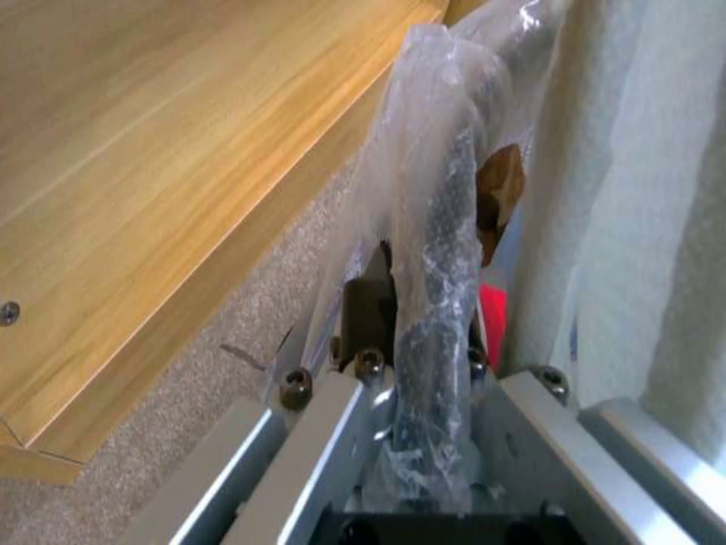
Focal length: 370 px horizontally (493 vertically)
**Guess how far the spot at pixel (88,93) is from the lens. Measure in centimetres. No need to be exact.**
34 centimetres.

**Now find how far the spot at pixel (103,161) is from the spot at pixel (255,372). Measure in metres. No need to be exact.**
0.20 metres.

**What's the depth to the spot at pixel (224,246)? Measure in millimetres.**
332 millimetres.

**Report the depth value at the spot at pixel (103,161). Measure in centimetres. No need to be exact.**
32 centimetres.

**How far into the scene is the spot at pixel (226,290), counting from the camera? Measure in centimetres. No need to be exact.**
38 centimetres.

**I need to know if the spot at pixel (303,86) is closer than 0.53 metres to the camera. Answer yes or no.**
Yes.

